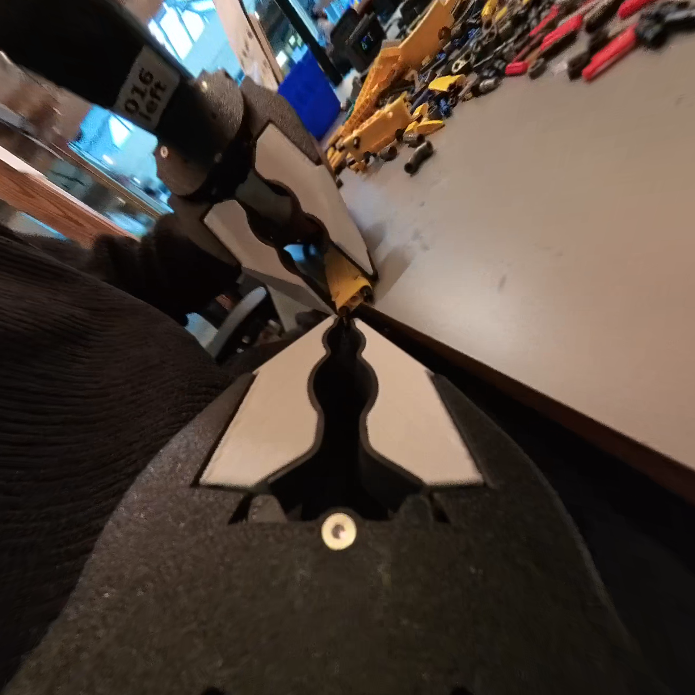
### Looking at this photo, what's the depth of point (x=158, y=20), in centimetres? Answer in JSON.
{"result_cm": 456.9}

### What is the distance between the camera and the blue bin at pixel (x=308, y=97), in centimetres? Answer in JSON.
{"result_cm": 52.8}

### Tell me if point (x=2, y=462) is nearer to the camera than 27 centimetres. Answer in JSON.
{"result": true}

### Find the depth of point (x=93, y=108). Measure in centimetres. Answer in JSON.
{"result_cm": 427.7}

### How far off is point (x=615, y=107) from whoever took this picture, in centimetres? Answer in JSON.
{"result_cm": 10.3}

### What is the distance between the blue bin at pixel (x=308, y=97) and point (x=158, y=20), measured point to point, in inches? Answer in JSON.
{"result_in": 268.4}

